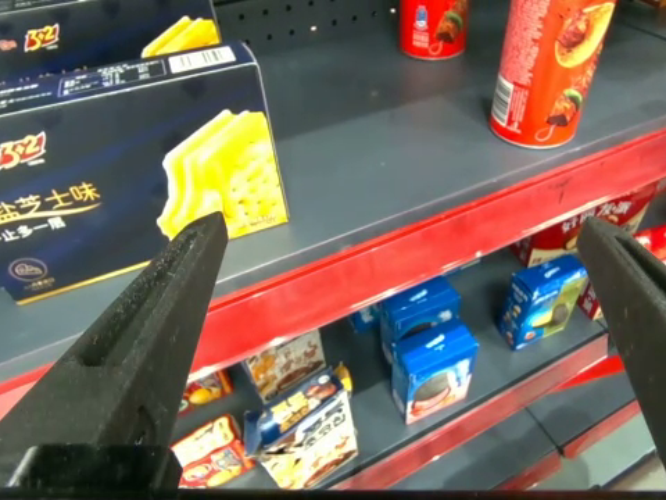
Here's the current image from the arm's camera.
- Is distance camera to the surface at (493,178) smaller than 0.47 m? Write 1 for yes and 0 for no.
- 1
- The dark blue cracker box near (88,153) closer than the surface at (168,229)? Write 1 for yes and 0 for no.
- 1
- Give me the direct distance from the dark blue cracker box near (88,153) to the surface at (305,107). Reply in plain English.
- Approximately 0.213 m.
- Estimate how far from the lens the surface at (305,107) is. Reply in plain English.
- About 0.393 m.
